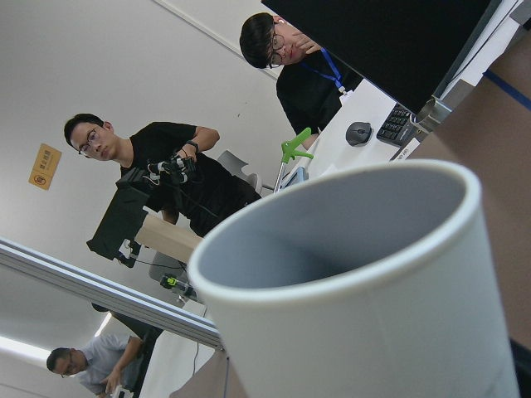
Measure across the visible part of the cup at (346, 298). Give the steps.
Physical size: about 6.2 cm
Edges: (214, 322), (494, 272)
Apparent size = sqrt((494 - 214)^2 + (322 - 272)^2) = 284 px
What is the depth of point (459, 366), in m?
0.076
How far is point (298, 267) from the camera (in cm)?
12.3
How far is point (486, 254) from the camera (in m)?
0.080
